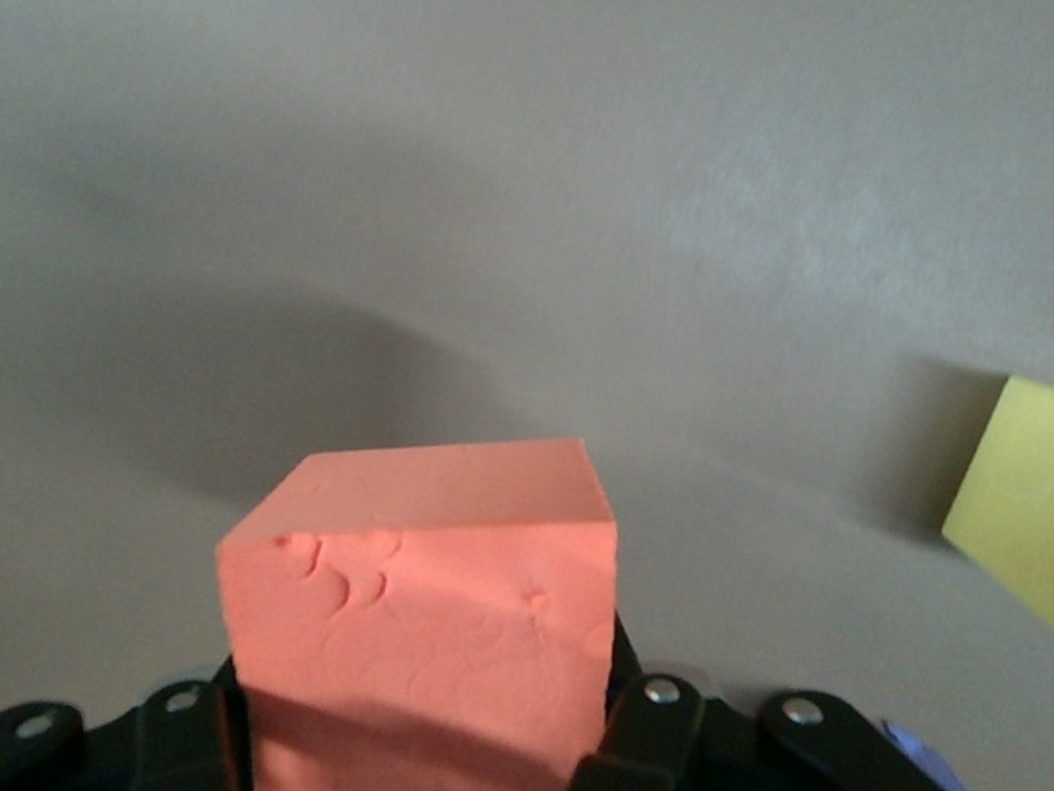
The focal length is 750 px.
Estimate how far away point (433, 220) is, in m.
0.241
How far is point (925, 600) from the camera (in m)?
0.262
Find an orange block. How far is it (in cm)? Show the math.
Position in the image: (417, 596)
Edges: (227, 622), (611, 622)
Span in the image = 611 - 227 = 384 px
Real span: about 5.9 cm
Depth = focal length * real span / span in the image = 750 * 5.9 / 384 = 11.5 cm
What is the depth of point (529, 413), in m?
0.253
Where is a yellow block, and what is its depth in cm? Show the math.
Position in the image: (1027, 514)
Edges: (1025, 380), (1025, 601)
Span in the image = 601 - 380 = 221 px
Real span: about 6.8 cm
Depth = focal length * real span / span in the image = 750 * 6.8 / 221 = 23.1 cm
